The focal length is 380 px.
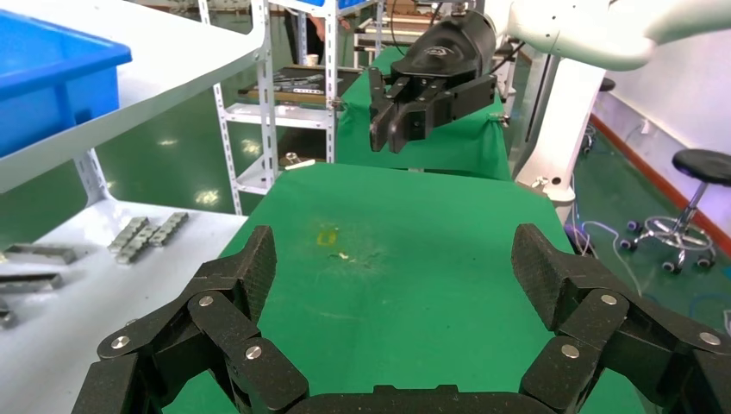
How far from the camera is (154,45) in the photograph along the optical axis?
1.887 feet

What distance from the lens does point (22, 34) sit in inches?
16.96

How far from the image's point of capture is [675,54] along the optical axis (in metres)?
2.649

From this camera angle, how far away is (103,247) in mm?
804

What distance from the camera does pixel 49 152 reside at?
31.1 centimetres

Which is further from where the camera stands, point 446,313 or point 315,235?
point 315,235

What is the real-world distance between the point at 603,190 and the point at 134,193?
3136 mm

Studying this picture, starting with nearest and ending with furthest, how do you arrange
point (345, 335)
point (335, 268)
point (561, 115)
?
1. point (345, 335)
2. point (335, 268)
3. point (561, 115)

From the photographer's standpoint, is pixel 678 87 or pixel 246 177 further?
pixel 678 87

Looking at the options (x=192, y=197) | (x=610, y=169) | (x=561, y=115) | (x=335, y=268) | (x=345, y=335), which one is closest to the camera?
(x=345, y=335)

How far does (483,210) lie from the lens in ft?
2.555

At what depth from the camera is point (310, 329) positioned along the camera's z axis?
19.92 inches

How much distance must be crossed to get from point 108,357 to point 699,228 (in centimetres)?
299.7

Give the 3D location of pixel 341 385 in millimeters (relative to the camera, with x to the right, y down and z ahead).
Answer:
(-29, 203, 439)

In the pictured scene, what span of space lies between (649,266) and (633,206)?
0.628 meters

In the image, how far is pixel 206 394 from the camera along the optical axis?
42.1 cm

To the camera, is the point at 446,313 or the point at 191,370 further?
the point at 446,313

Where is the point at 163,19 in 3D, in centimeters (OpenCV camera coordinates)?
(-34.2, -32.4, 62.5)

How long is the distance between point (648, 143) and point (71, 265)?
3.496m

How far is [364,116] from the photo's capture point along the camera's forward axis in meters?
1.367

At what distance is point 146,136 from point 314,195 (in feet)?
9.185

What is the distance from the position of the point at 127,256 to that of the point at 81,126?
520mm

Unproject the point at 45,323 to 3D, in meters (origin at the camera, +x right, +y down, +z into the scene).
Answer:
(-0.545, 0.190, 0.630)
